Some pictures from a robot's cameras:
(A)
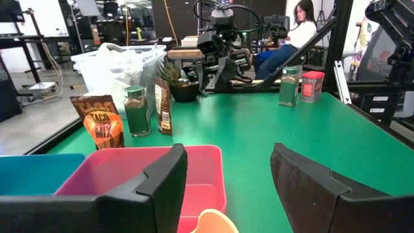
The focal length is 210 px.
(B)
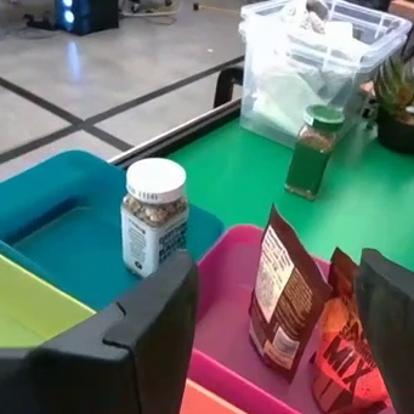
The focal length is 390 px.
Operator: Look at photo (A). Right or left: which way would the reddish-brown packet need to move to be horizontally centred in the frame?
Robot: Right
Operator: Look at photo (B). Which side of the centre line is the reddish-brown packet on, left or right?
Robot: Right
